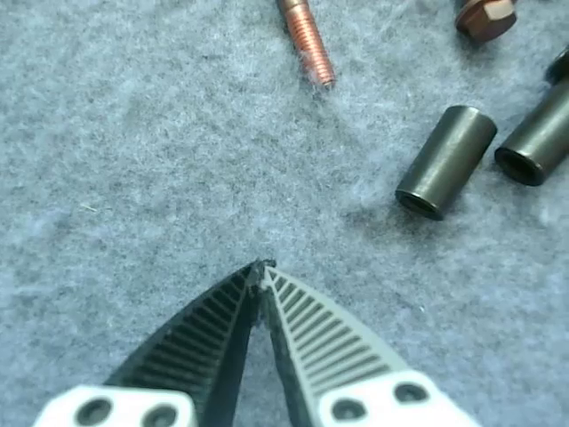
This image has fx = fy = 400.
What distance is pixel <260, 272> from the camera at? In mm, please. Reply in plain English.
Roughly 133 millimeters from the viewpoint.
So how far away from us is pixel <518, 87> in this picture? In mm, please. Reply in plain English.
About 141 millimeters.
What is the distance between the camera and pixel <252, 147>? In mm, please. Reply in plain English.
Maybe 144 millimeters.
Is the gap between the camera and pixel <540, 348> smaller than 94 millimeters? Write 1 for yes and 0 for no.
0
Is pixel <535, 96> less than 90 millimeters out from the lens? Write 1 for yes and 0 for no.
0
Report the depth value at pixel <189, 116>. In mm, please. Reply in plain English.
About 146 millimeters from the camera.
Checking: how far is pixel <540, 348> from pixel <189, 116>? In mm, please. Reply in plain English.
Best guess: 144 millimeters.
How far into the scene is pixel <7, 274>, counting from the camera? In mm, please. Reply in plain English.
I'd say 144 millimeters.
